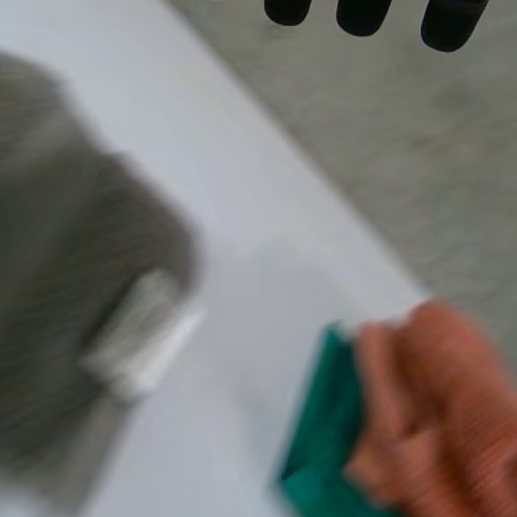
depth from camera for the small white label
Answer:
Approx. 0.300 metres.
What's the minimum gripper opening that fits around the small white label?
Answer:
Approx. 0.041 metres.
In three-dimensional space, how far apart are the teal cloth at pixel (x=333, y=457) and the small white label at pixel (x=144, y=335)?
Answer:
Approx. 0.115 metres.
